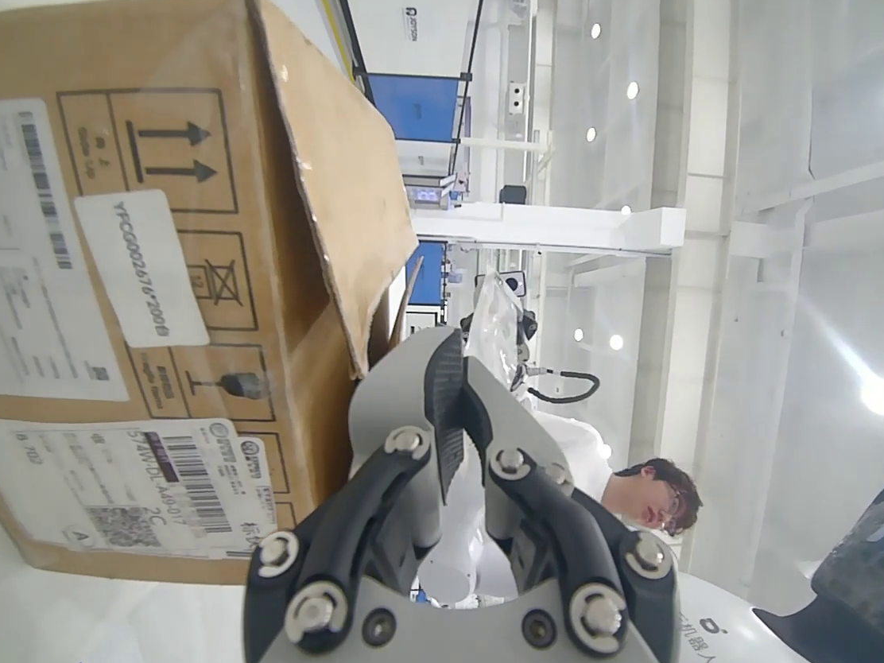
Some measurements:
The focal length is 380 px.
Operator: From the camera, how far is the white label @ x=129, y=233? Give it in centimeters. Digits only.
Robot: 11
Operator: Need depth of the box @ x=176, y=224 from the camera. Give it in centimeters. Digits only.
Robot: 11
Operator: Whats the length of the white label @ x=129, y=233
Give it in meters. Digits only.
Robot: 0.05
